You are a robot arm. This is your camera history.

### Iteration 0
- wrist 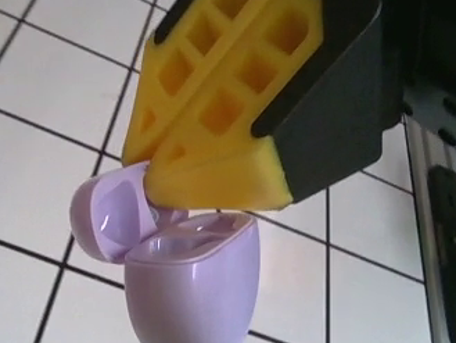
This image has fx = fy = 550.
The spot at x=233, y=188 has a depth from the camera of 13.8 cm.
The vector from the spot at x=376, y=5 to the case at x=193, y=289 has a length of 7.1 cm.

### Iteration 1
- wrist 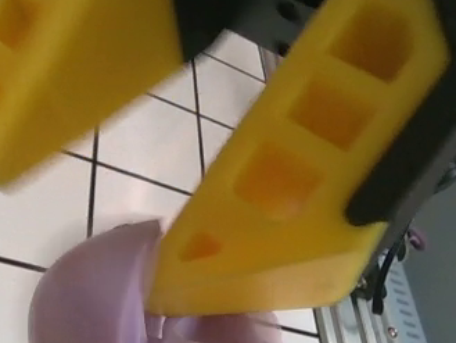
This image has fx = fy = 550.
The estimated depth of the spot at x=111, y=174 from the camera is 40.7 cm.

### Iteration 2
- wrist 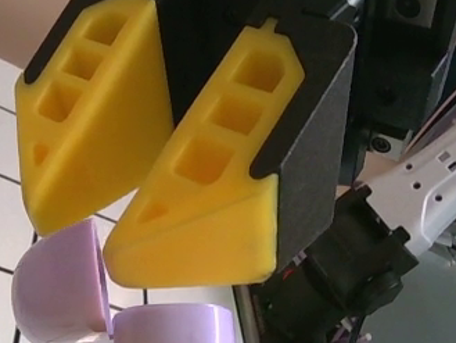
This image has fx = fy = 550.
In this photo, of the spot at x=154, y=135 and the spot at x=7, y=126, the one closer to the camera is the spot at x=154, y=135.
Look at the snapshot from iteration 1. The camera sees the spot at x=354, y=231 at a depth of 7.6 cm.
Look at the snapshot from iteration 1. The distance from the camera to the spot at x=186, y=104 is 51.4 cm.
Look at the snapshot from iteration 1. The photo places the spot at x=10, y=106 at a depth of 9.8 cm.
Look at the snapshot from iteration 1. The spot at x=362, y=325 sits 48.0 cm from the camera.
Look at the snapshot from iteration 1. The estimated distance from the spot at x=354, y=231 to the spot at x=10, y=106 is 6.4 cm.
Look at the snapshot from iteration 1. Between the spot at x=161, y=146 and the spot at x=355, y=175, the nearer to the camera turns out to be the spot at x=355, y=175.
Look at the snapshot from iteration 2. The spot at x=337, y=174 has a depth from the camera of 14.0 cm.
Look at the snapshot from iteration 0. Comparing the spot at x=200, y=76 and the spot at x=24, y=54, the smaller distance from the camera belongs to the spot at x=200, y=76.
